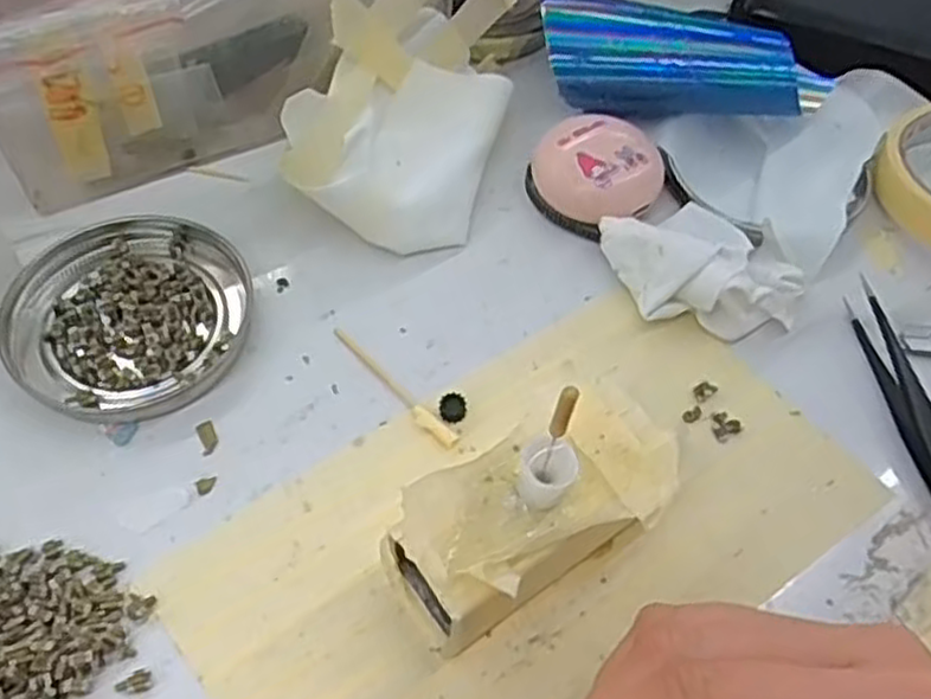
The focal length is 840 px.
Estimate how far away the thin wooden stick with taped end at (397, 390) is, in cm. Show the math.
Opposite edges: (334, 333), (456, 444)
Actual size ≈ 5.4 cm
Size in the image = √((456 - 334)² + (444 - 333)²) = 165 px
Distance from the camera = focal length × actual size / size in the image = 840 × 5.4 / 165 = 27.5 cm
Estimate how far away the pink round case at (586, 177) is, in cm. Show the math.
Opposite edges: (525, 177), (665, 177)
Actual size ≈ 5.3 cm
Size in the image = 665 - 525 = 140 px
Distance from the camera = focal length × actual size / size in the image = 840 × 5.3 / 140 = 31.8 cm
